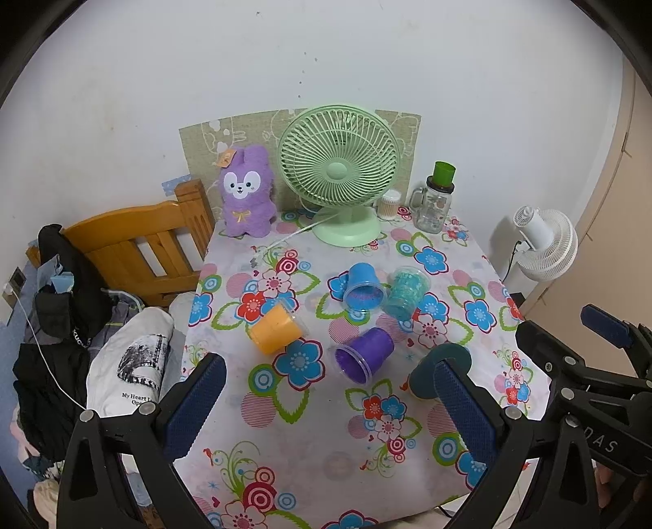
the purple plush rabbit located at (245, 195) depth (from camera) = 52.7 cm
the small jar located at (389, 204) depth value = 61.3 cm
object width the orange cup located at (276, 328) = 7.4 cm
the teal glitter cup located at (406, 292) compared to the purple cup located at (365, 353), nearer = The purple cup
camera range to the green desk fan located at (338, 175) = 39.7 cm
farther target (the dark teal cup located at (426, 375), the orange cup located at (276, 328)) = The orange cup
